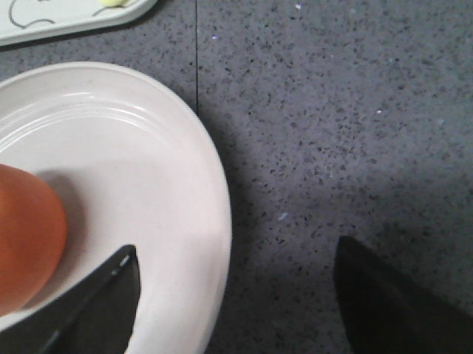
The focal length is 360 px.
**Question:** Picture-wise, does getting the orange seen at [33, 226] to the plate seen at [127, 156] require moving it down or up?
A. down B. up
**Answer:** B.

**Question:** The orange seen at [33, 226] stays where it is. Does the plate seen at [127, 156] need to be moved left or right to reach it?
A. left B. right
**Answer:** A.

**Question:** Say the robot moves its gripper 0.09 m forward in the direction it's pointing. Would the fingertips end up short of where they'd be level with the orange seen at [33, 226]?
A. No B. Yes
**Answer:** A.

